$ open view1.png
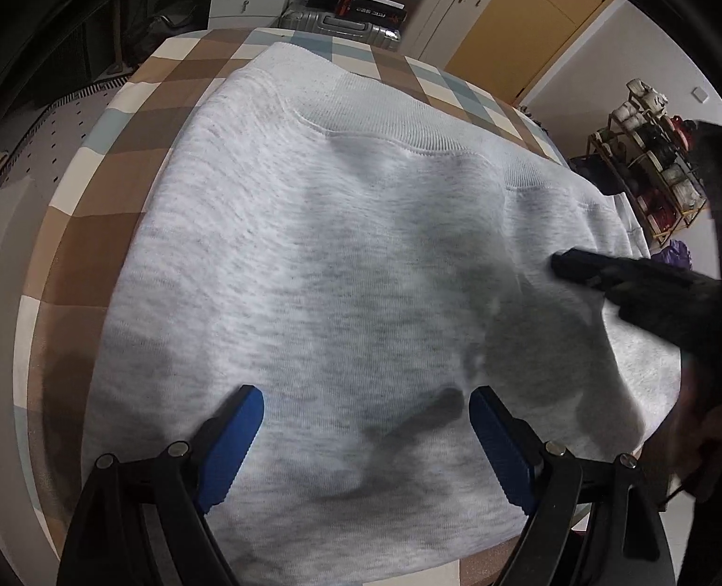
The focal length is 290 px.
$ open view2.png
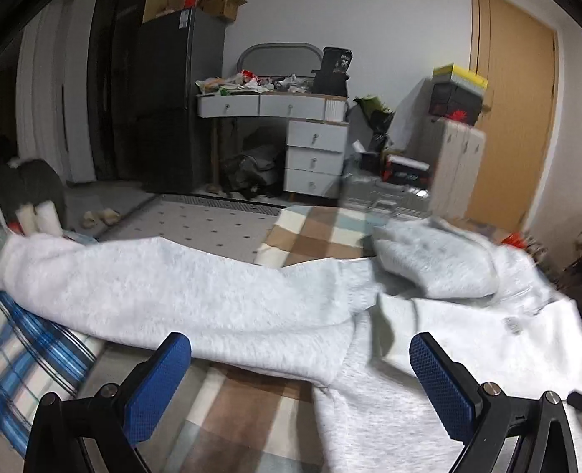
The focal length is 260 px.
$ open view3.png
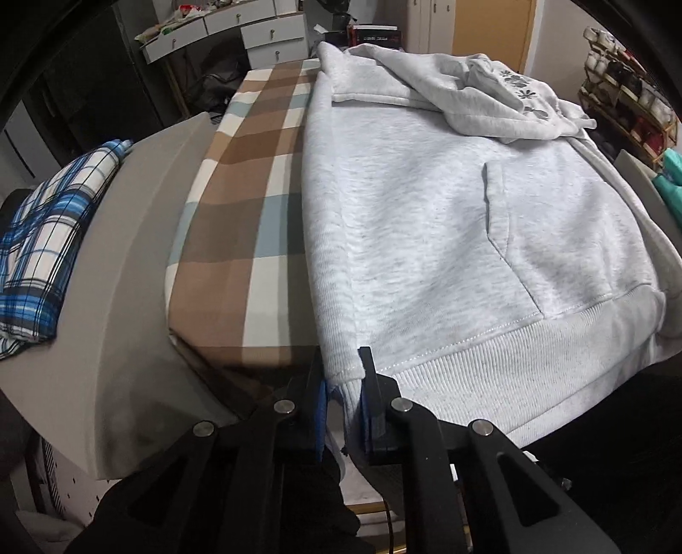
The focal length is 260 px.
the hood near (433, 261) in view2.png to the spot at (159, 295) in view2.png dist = 31.6 centimetres
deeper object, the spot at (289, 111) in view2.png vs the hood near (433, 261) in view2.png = the spot at (289, 111) in view2.png
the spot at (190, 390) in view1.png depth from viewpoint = 9.4 centimetres
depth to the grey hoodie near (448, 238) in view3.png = 17.0 centimetres
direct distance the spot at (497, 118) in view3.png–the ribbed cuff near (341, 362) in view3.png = 30.1 centimetres
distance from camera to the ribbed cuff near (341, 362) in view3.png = 10.5 centimetres
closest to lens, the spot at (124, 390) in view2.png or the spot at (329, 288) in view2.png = the spot at (124, 390) in view2.png
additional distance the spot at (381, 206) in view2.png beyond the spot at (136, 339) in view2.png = 113.8 centimetres
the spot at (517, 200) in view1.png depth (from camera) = 20.7 centimetres
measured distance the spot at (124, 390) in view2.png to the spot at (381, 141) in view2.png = 184.6 centimetres
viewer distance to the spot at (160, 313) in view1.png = 9.3 centimetres
